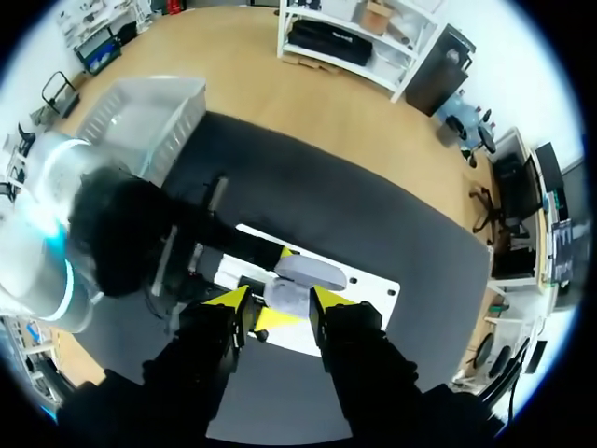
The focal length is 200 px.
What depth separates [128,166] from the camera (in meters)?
0.321

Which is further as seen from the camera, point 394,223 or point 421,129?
point 421,129

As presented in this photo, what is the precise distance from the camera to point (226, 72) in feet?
4.329

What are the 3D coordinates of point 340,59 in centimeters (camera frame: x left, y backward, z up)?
(-46.8, -128.6, 140.2)

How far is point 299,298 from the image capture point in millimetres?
127

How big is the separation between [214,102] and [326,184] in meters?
1.362

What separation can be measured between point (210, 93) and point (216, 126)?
1.295 m

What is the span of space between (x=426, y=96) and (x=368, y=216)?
1.902m

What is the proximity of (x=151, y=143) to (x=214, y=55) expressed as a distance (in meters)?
1.842

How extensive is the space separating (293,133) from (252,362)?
1.256 m

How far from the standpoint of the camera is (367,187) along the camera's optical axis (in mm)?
341

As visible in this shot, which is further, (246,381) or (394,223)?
(394,223)

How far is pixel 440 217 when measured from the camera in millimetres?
345

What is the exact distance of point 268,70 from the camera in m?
1.355

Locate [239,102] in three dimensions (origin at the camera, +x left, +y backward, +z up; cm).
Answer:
(35.2, -124.9, 84.9)

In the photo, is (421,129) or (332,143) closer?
(332,143)

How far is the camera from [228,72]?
1.320 metres

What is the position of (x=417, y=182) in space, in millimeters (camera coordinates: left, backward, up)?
(-976, -1233, 262)

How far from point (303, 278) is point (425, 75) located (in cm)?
206.6

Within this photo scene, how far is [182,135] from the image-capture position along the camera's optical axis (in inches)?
12.21

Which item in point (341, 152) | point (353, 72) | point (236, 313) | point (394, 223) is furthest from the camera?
point (353, 72)

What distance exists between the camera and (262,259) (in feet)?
0.445

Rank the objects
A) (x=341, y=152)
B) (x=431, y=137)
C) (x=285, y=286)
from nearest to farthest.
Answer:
(x=285, y=286), (x=341, y=152), (x=431, y=137)
